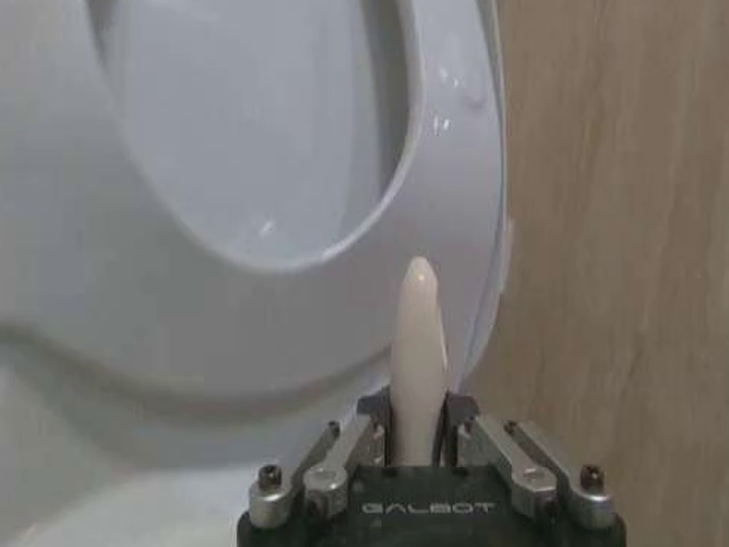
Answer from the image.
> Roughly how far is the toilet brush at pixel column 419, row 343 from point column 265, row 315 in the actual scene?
135 millimeters.
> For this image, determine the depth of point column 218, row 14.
320 millimeters.
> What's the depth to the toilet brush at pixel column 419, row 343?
188 millimeters.
